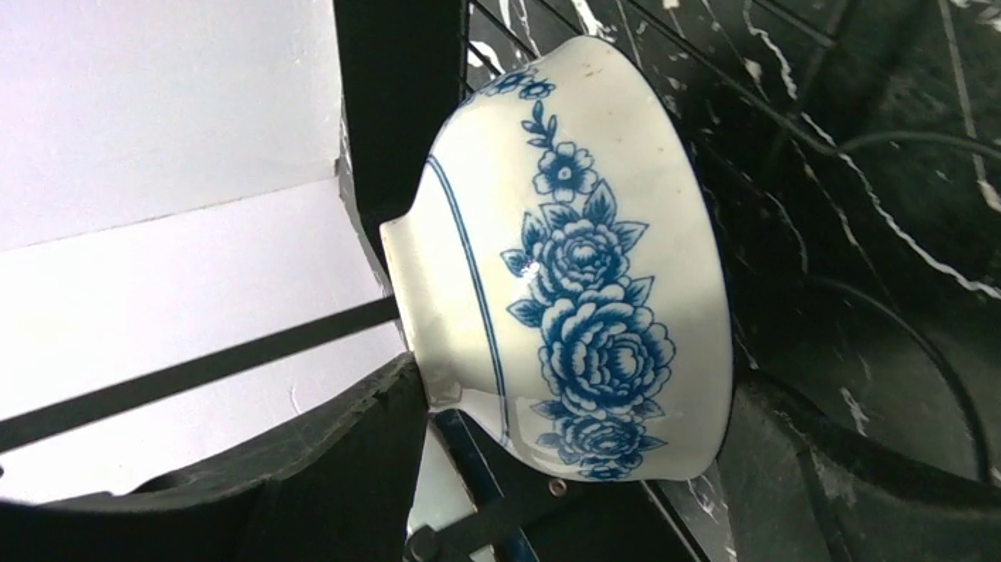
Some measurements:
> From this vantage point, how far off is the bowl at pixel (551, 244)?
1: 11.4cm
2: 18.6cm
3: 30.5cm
1
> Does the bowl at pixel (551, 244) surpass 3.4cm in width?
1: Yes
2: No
1
